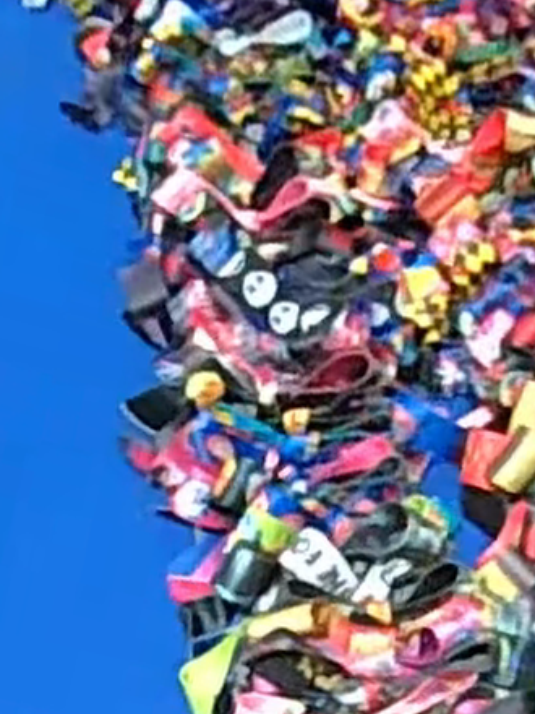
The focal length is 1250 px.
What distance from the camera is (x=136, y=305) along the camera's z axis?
0.573m

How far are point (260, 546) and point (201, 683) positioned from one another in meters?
0.056

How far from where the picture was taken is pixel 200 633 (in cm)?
47.0

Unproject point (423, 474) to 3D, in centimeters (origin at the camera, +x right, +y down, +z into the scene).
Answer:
(6.7, 5.0, 53.3)

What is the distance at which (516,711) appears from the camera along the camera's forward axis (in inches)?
16.10

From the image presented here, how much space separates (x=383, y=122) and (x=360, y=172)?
0.085ft

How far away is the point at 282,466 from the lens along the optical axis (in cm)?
50.4

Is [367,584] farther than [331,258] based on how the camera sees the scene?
No

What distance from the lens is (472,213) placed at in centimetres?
57.4

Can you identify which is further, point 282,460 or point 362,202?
point 362,202

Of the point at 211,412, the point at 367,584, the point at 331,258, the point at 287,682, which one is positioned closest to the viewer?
the point at 287,682

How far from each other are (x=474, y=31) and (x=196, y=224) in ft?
0.678

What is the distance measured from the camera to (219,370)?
50.7 cm

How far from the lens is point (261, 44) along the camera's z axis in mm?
683

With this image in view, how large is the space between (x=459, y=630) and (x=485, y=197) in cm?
24.6

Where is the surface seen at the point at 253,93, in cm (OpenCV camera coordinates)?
(-0.7, -13.5, 67.5)

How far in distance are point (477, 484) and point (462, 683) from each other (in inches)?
3.75

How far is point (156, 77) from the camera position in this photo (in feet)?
2.126

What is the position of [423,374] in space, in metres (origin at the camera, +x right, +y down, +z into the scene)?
(0.070, 0.008, 0.560)

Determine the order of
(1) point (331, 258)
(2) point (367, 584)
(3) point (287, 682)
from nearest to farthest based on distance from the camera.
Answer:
(3) point (287, 682)
(2) point (367, 584)
(1) point (331, 258)

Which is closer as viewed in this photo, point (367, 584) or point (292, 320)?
point (367, 584)

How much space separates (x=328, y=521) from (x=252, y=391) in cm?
6.7

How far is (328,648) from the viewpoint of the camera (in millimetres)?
447
